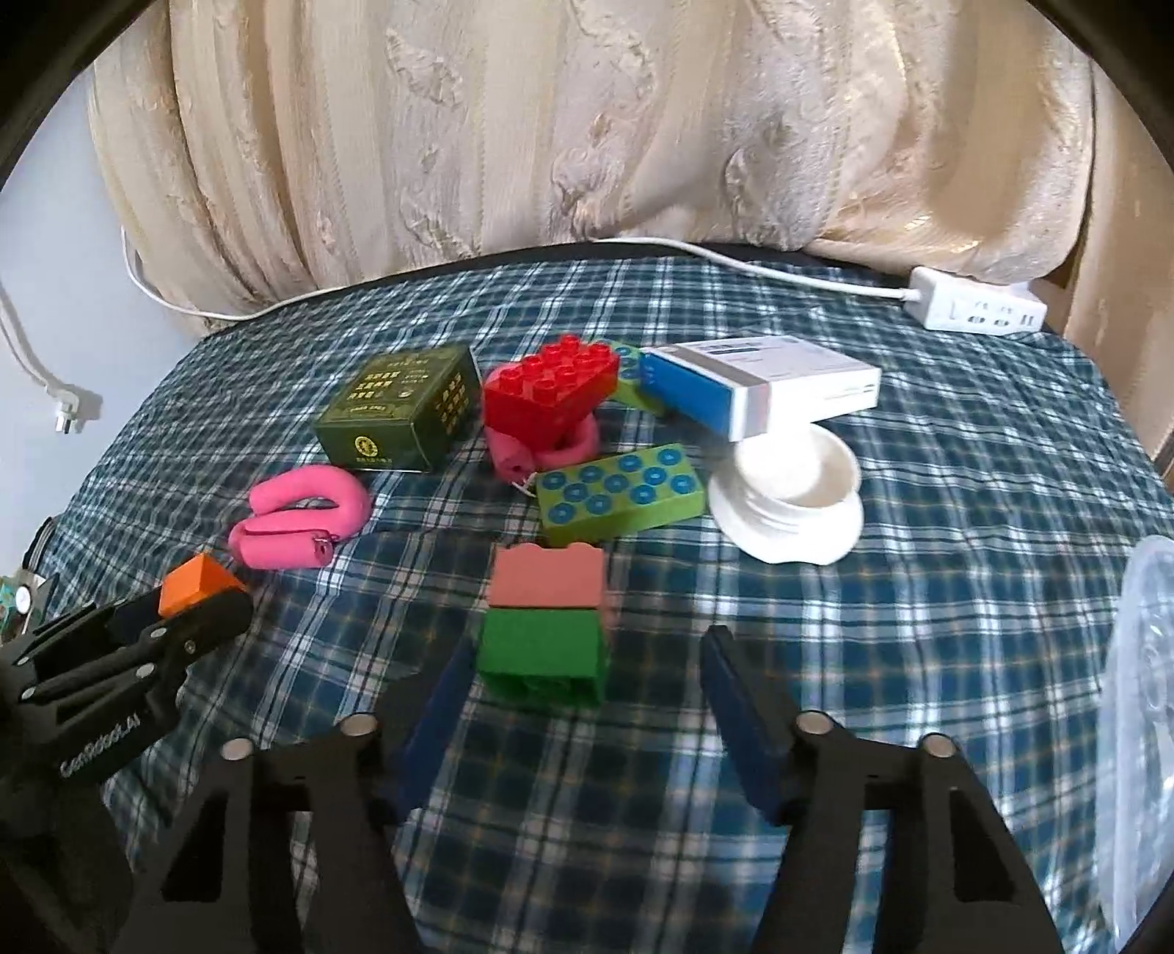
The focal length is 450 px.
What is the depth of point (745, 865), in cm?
9.2
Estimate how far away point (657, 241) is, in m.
0.361
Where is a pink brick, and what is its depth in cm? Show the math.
Position in the image: (532, 577)
Opposite edges: (492, 573), (605, 577)
Size in the image = √((605 − 492)² + (577 − 573)²) = 113 px
Actual size ≈ 3.3 cm
Distance = focal length × actual size ÷ size in the image = 450 × 3.3 ÷ 113 = 13.1 cm
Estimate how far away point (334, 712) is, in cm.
13.1
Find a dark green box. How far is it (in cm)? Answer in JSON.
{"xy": [405, 409], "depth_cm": 18.3}
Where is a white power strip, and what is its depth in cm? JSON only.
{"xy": [947, 303], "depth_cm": 23.6}
